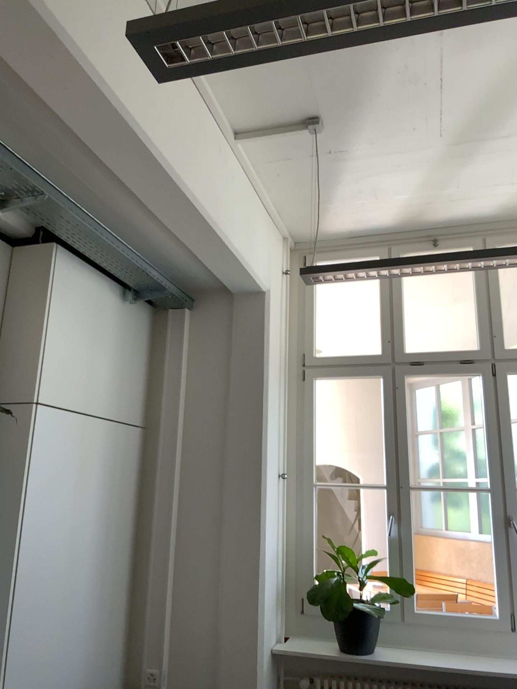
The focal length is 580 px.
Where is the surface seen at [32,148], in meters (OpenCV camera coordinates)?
(-0.90, -0.76, 2.31)

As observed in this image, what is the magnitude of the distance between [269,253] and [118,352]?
46.2 inches

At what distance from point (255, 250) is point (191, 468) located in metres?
1.41

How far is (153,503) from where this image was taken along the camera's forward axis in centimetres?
357

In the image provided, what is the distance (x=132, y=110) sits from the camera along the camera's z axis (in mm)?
2119

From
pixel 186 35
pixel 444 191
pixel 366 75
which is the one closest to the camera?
pixel 186 35

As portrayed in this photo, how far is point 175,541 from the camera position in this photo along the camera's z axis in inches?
136

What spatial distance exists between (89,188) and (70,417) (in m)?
1.15

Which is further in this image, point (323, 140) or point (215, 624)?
point (215, 624)

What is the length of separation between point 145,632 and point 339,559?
48.2 inches

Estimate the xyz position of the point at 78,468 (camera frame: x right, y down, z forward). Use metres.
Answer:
(-0.93, 0.68, 3.00)

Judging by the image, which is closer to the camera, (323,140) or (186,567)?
(323,140)

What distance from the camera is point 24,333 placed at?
9.22 feet

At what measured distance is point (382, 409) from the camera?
12.6 ft

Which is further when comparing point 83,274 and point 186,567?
point 186,567

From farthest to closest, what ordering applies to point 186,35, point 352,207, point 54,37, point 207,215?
point 352,207
point 207,215
point 54,37
point 186,35

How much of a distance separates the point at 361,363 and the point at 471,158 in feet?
4.87

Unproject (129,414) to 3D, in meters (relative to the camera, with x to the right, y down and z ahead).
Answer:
(-0.80, 0.48, 3.59)

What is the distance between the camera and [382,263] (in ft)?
8.49

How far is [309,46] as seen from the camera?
1174 mm

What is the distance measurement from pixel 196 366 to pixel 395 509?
155 centimetres

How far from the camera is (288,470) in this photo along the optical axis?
3816 mm

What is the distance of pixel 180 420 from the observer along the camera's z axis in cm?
367
